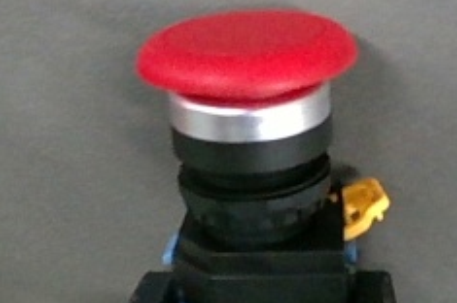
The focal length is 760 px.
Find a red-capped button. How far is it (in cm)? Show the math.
Pixel: (255, 55)
Endpoints: (139, 56), (354, 56)
Span in pixels = 354 - 139 = 215 px
True span ~ 3.8 cm
Depth = focal length * true span / span in pixels = 760 * 3.8 / 215 = 13.4 cm
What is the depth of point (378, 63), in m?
0.152
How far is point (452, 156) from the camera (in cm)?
15.6
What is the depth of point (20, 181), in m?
0.164
